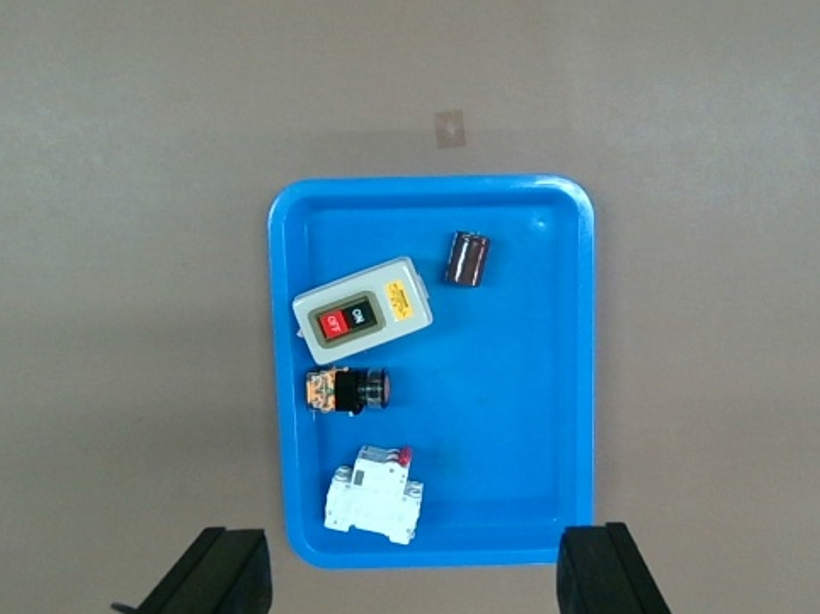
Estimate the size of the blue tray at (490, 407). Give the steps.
True span ≈ 32.7 cm
Opposite edges: (429, 178), (436, 564)
Span in the image = √((436 - 429)² + (564 - 178)²) = 386 px
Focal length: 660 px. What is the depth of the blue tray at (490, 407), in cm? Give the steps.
Distance from the camera = focal length × true span / span in the image = 660 × 32.7 / 386 = 55.9 cm
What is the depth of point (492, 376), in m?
0.58
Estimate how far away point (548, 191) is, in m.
0.53
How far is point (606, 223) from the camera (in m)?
0.56
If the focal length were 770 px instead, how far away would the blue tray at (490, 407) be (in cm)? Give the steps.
Distance from the camera = focal length × true span / span in the image = 770 × 32.7 / 386 = 65.2 cm
